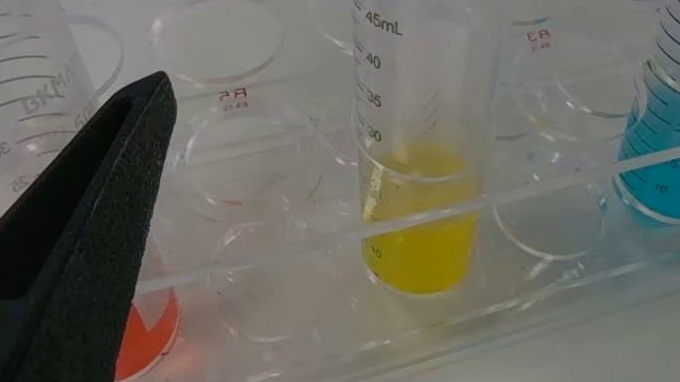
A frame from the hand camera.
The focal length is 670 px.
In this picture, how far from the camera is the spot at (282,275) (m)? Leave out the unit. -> 0.200
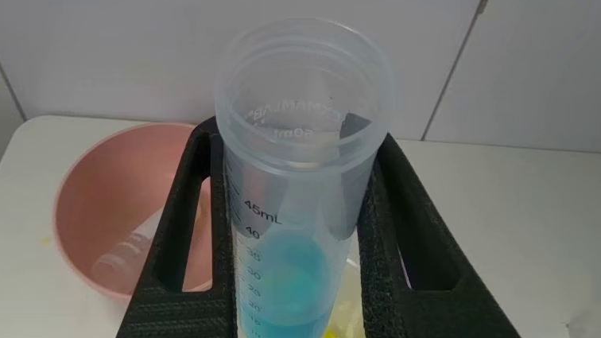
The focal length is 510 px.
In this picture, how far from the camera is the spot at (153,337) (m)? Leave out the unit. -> 0.070
